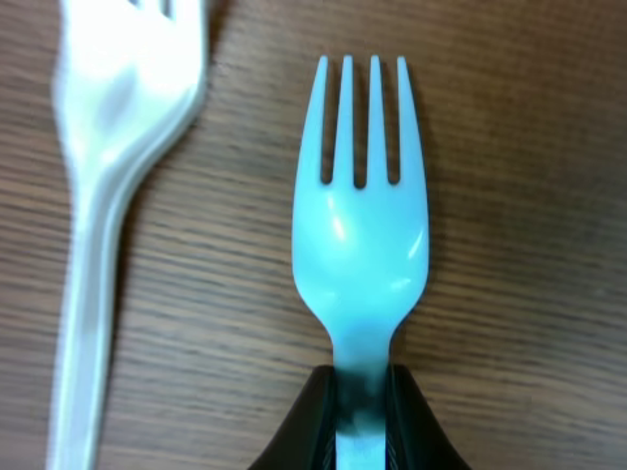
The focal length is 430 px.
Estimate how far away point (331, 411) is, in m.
0.077
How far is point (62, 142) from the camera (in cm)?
9.1
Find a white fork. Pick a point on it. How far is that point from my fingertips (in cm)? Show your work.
Where the fingertips would meet: at (361, 386), depth ≈ 9.5 cm
White fork: at (359, 227), depth ≈ 8.6 cm
Forward = object depth − fingertip depth = 8.6 − 9.5 = -0.9 cm
Right of the fingertips ≈ 0.0 cm
Down from the fingertips ≈ -3.5 cm
Distance = √(forward² + right² + down²) = √((-0.9)² + 0.0² + (-3.5)²) = 3.6 cm
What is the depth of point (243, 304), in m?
0.101
